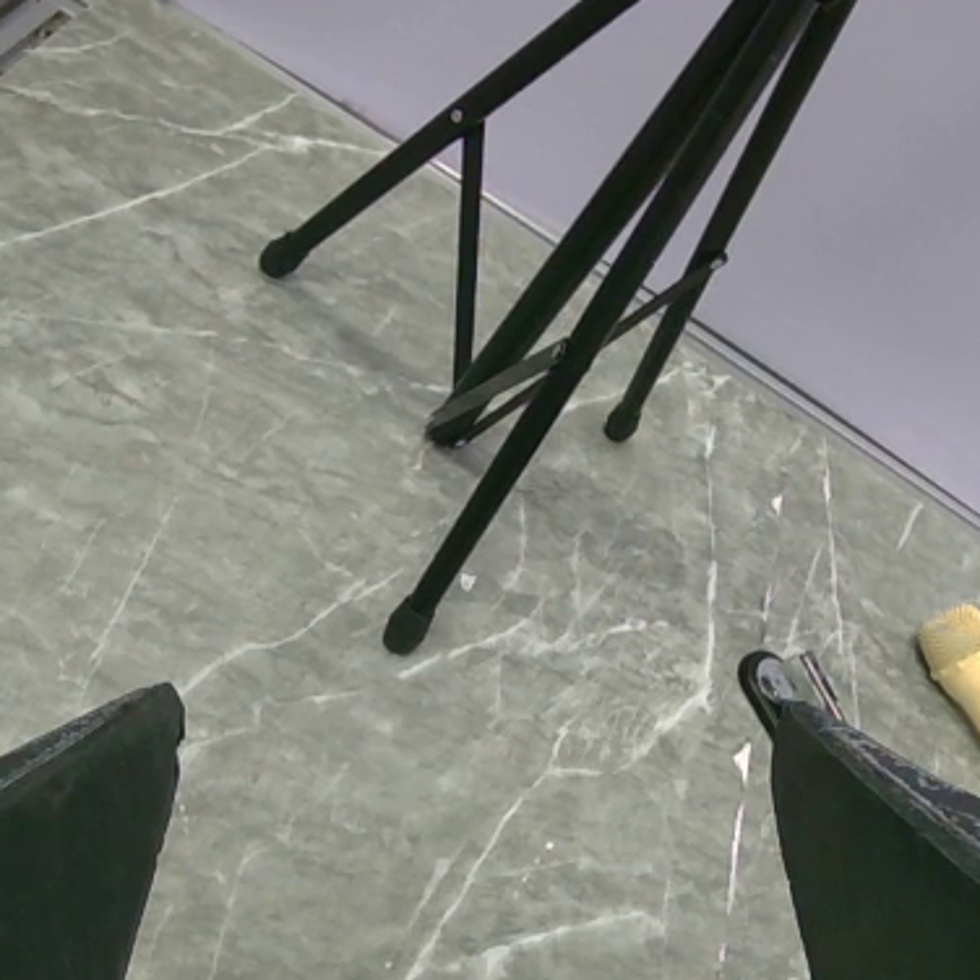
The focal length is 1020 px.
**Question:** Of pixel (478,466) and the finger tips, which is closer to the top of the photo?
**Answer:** Pixel (478,466).

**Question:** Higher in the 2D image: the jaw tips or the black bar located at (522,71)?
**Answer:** The black bar located at (522,71).

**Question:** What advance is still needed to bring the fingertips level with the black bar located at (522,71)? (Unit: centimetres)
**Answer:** About 32.8 centimetres.

